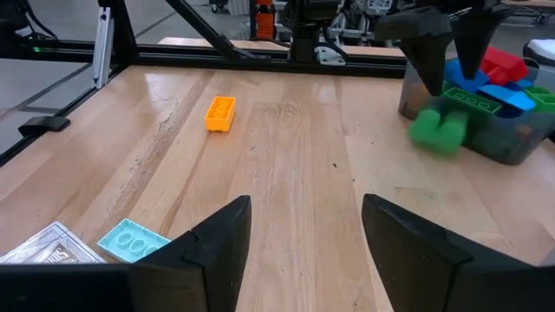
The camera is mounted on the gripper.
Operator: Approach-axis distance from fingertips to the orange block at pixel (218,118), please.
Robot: 28.4 cm
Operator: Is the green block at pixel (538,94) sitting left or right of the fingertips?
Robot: right
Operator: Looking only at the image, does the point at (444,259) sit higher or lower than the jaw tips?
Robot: lower
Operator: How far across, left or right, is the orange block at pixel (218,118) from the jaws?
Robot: left 9.3 cm
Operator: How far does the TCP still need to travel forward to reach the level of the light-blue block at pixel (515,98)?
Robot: 26.1 cm
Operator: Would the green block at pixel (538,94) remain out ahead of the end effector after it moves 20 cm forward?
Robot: yes
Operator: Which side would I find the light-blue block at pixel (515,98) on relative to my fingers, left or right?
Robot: right
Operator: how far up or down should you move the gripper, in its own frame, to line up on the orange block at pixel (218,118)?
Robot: down 2.9 cm
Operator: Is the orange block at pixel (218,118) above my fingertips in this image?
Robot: yes
